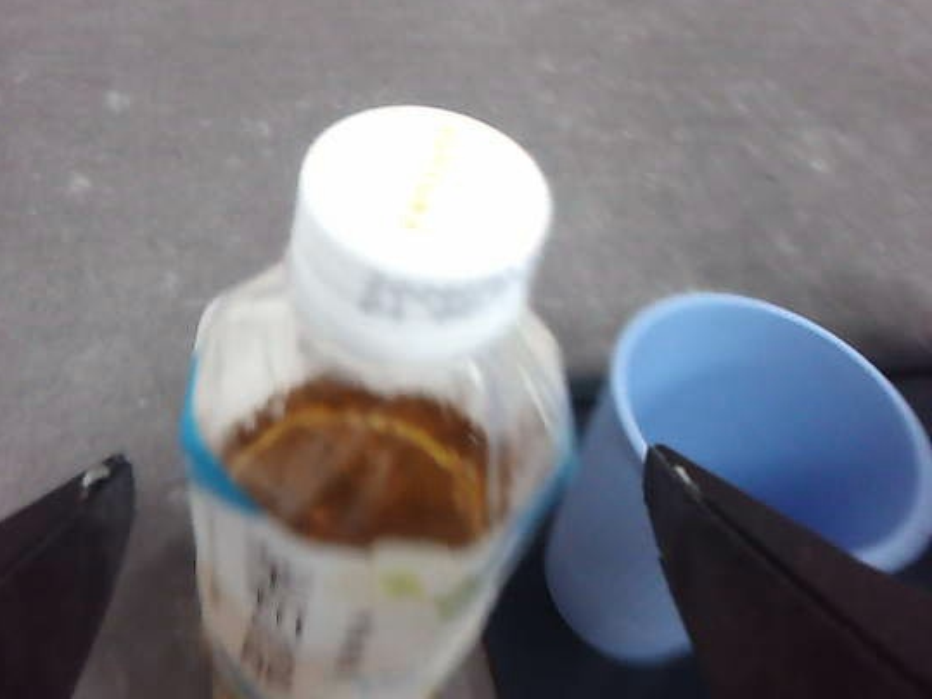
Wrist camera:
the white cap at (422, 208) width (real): 3.3 cm
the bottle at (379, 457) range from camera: 11.6 cm
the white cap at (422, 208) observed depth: 10.3 cm
